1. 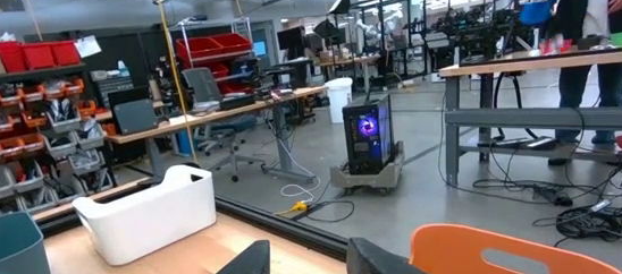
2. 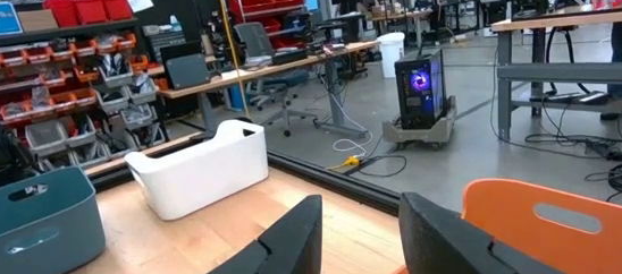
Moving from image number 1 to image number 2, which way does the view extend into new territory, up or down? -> Down.
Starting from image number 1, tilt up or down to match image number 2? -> Down.
